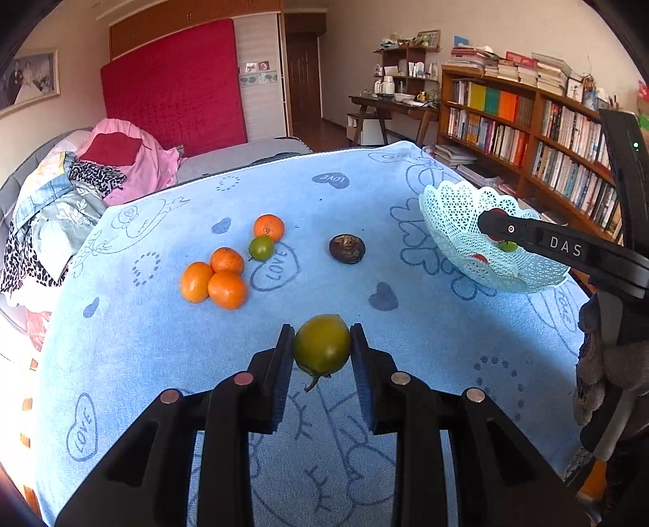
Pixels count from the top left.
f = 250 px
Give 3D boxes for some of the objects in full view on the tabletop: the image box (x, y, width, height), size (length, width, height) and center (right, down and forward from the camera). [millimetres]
- orange fruit: [208, 271, 39, 39], [38, 28, 31], [-95, 30, 236] mm
- orange fruit: [180, 262, 34, 41], [36, 30, 32], [-135, 23, 241] mm
- dark brown dried fruit: [329, 234, 36, 30], [38, 26, 23], [26, -14, 285] mm

